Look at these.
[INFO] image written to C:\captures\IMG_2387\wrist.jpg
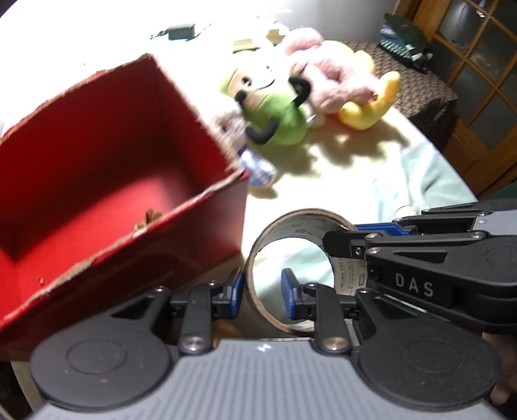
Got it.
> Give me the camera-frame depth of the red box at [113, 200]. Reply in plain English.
The red box at [113, 200] appears at a camera distance of 238 mm.
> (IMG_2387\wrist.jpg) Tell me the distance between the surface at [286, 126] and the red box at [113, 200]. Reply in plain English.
Going straight from the surface at [286, 126] to the red box at [113, 200] covers 218 mm.
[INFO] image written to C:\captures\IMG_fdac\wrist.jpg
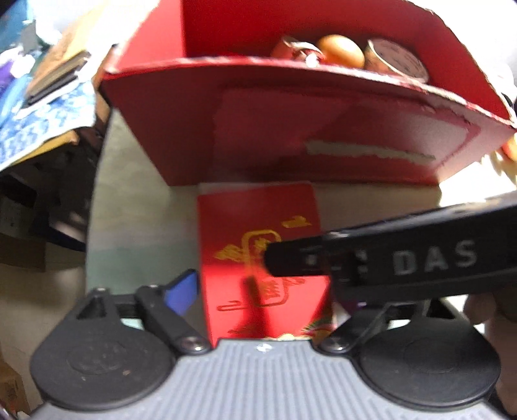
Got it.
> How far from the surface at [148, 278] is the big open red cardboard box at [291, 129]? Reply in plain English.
Between the big open red cardboard box at [291, 129] and the surface at [148, 278], the distance is 157 mm.
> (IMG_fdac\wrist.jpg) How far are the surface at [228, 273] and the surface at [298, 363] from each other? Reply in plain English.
Measured point to point, the surface at [228, 273] and the surface at [298, 363] are 94 mm apart.
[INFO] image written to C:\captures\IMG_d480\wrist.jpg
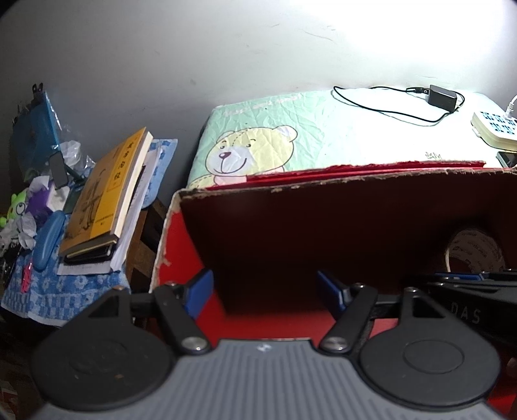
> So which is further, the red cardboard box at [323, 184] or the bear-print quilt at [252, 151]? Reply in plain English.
Of the red cardboard box at [323, 184] and the bear-print quilt at [252, 151], the camera is farther from the bear-print quilt.
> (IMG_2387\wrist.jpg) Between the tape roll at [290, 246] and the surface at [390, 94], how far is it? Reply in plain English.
The distance separating the surface at [390, 94] and the tape roll at [290, 246] is roughly 278 mm.
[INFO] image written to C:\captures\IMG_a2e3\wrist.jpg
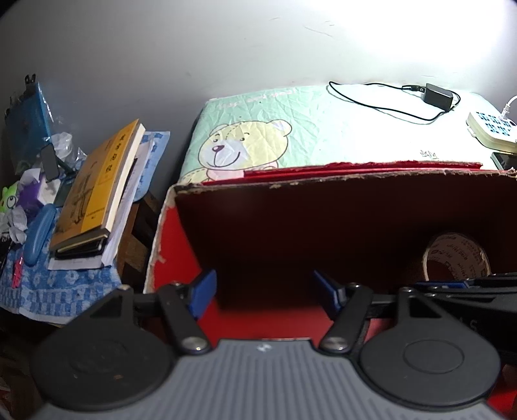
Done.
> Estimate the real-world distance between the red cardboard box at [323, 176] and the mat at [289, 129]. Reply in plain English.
The 3D distance between the red cardboard box at [323, 176] and the mat at [289, 129] comes to 268 mm.
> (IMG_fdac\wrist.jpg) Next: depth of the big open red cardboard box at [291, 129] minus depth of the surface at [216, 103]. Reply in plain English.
Subtracting the depth of the surface at [216, 103] from that of the big open red cardboard box at [291, 129] gives 25 mm.
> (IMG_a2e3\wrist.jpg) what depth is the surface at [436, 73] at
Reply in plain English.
The camera sees the surface at [436, 73] at a depth of 396 mm.
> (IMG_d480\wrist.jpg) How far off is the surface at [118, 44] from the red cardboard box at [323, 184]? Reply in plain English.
The surface at [118, 44] lies at a distance from the red cardboard box at [323, 184] of about 516 mm.
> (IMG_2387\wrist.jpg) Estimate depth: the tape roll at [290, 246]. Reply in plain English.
By my estimate, the tape roll at [290, 246] is 263 mm from the camera.
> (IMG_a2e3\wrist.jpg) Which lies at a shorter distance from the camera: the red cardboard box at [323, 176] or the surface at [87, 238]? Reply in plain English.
Of the red cardboard box at [323, 176] and the surface at [87, 238], the one in front from the camera's view is the red cardboard box at [323, 176].
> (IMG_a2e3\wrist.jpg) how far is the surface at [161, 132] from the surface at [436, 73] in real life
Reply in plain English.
The real-world distance between the surface at [436, 73] and the surface at [161, 132] is approximately 659 mm.
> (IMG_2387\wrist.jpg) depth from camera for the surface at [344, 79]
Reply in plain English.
The surface at [344, 79] lies at roughly 282 mm from the camera.
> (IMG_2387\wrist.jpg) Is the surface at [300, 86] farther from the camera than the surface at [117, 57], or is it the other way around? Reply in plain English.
Of the surface at [300, 86] and the surface at [117, 57], the more remote from the camera is the surface at [117, 57].
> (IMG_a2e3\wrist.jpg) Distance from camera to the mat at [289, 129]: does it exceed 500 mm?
nope
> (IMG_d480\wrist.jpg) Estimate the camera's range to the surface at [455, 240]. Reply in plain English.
The camera is separated from the surface at [455, 240] by 178 mm.
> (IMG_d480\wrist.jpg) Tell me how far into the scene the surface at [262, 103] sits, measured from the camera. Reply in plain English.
The estimated depth of the surface at [262, 103] from the camera is 464 mm.
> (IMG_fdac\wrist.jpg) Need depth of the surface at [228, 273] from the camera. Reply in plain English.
The depth of the surface at [228, 273] is 144 mm.
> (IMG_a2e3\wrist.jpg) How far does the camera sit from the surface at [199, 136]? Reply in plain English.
The range from the camera to the surface at [199, 136] is 404 mm.
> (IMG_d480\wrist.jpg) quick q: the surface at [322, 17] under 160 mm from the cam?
nope
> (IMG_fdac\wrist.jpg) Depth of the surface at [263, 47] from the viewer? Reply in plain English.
The surface at [263, 47] appears at a camera distance of 235 mm.
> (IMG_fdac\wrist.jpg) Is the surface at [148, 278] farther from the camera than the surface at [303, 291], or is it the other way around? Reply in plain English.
From the camera's viewpoint, the farther of the surface at [148, 278] and the surface at [303, 291] is the surface at [148, 278].
